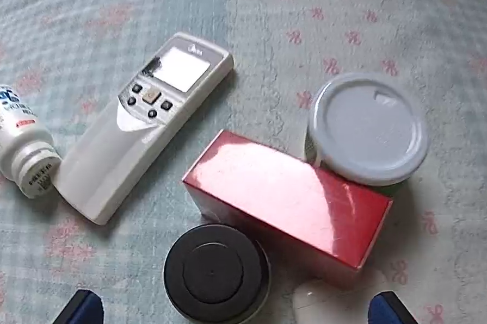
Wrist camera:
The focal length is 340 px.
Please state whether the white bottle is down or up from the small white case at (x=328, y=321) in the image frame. up
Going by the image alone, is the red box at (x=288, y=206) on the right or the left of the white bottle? right
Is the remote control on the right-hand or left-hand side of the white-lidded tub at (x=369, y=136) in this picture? left
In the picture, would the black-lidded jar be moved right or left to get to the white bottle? left
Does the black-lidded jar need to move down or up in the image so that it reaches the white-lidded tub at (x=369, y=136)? up
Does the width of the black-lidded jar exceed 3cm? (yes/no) yes
